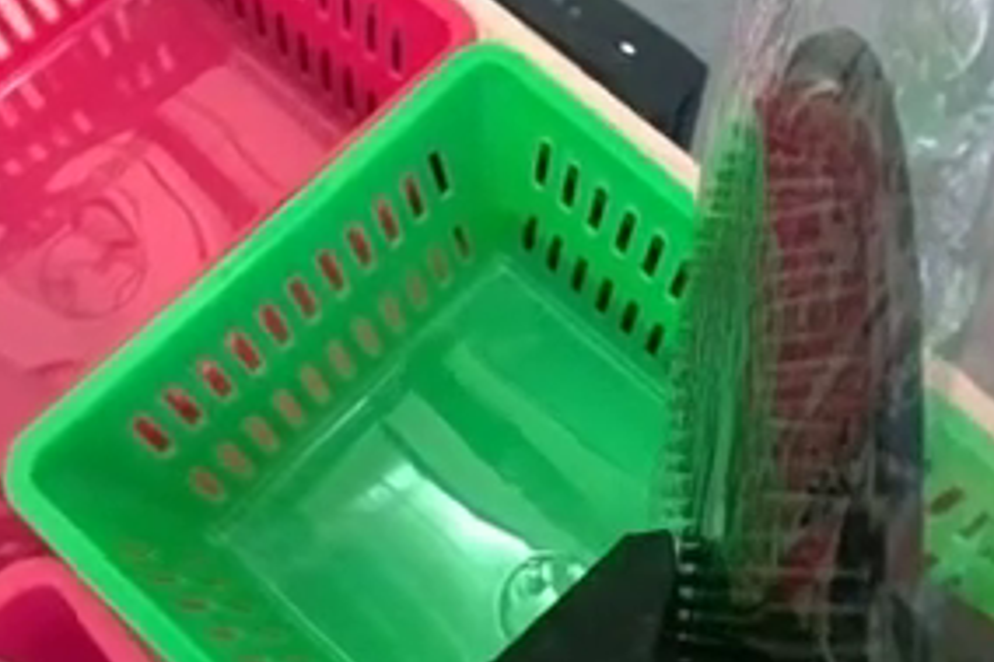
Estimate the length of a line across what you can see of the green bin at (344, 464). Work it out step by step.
Real size ≈ 11.4 cm
Edges: (151, 640), (676, 182)
Apparent size = √((676 - 151)² + (640 - 182)²) = 697 px
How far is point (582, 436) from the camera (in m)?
0.243
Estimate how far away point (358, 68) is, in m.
0.243
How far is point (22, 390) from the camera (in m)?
0.238
